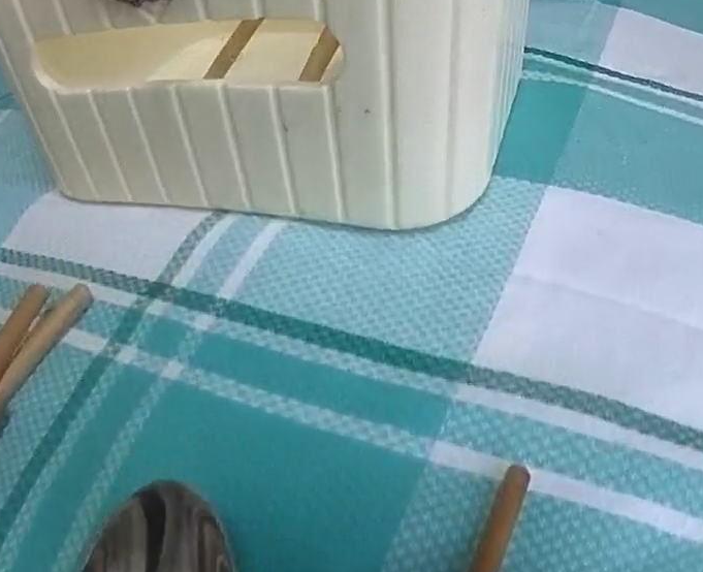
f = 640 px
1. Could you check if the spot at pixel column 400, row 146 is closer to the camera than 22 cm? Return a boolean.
True
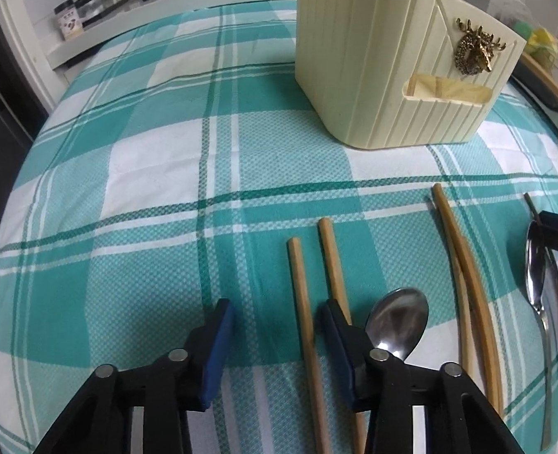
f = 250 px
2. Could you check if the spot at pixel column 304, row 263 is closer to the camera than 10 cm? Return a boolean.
False
